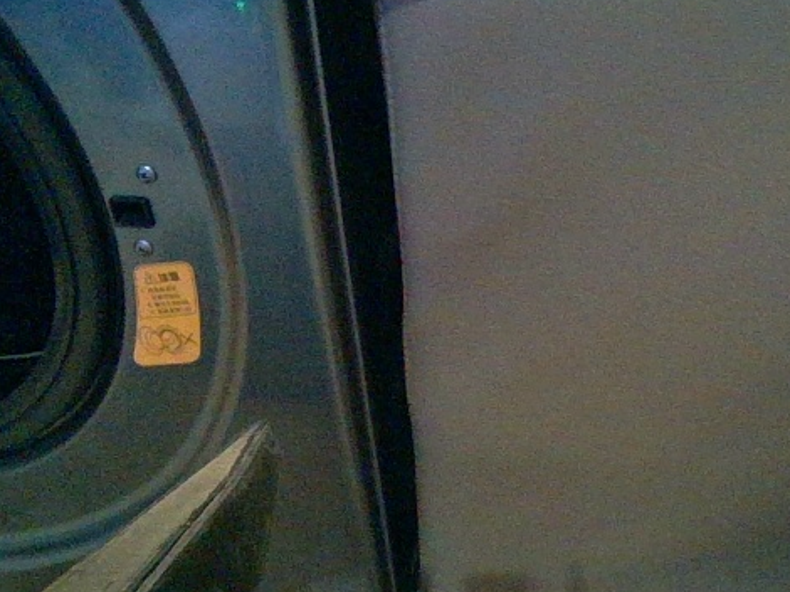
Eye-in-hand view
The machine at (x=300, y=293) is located 9.3 inches from the end effector's fingertips.
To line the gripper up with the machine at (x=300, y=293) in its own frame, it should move 3.7 inches left and 3.7 inches down.
